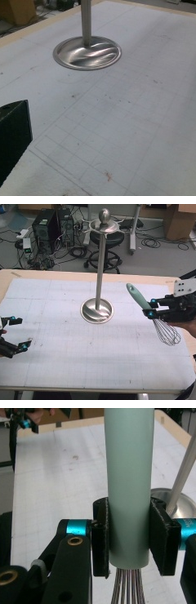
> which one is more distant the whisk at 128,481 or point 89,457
point 89,457
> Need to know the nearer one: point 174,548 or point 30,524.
point 174,548
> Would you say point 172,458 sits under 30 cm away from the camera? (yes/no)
No
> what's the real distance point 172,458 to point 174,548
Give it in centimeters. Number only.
50.1
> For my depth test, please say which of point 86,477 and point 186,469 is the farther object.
point 86,477
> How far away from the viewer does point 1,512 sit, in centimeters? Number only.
123.5
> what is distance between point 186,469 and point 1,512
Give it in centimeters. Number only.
124.7
